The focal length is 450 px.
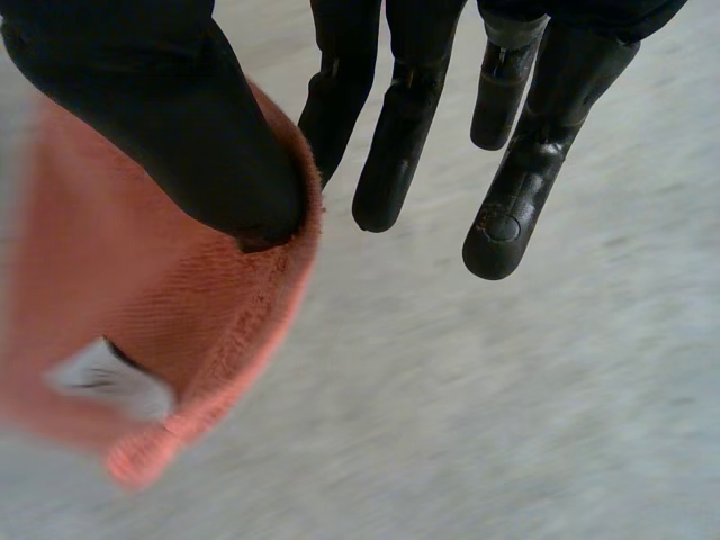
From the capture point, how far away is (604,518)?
23.38 inches

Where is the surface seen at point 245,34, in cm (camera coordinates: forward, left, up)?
(55.5, 13.9, 29.3)

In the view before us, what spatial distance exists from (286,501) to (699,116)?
0.810 metres

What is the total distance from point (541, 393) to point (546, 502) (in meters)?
0.143

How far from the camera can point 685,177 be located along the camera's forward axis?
66.1 cm

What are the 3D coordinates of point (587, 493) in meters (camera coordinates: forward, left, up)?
(0.593, -0.313, -0.307)

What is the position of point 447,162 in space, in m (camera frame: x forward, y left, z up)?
(0.596, -0.122, 0.140)

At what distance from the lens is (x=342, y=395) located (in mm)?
546

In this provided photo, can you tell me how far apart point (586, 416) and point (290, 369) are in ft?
1.338

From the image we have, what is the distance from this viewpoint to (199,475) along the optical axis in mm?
508

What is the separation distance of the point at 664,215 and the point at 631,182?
2.74 inches

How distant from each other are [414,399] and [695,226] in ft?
1.636

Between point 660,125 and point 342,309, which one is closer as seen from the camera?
point 342,309

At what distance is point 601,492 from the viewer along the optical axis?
0.597m

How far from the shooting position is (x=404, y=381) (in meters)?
0.561

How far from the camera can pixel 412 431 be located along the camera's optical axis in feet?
1.831

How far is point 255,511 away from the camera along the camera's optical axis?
0.517m

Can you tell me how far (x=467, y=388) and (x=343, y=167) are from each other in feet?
1.077

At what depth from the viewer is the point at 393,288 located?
1.863 feet

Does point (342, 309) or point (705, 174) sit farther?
point (705, 174)

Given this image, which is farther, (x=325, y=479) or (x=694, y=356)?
(x=694, y=356)
